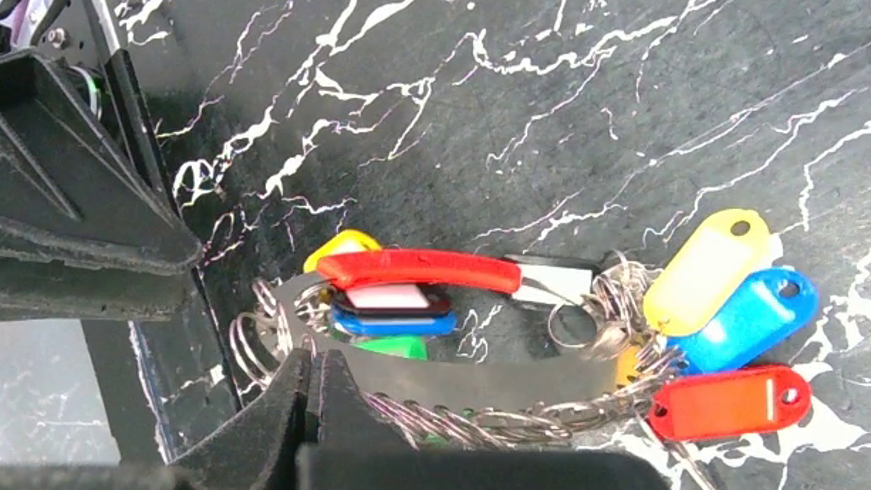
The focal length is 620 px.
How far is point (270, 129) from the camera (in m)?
0.337
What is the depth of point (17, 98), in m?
0.185
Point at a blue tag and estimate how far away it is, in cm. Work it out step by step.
Location: (769, 307)
Edge pixels: (727, 301), (765, 351)
Size in pixels = √((765 − 727)² + (351 − 301)²) = 63 px
Real size ≈ 1.9 cm
Distance from the camera = focal length × real size / size in pixels = 620 × 1.9 / 63 = 18.7 cm
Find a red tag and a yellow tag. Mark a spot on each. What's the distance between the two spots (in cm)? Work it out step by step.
Red tag: at (745, 402), depth ≈ 19.2 cm
Yellow tag: at (723, 250), depth ≈ 19.7 cm
Difference in the image plane ≈ 4.8 cm
Depth difference = 19.7 − 19.2 = 0.5 cm
Distance = √(difference in the image plane² + depth difference²) = √(4.8² + 0.5²) = 4.8 cm
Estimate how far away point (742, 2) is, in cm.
20.7
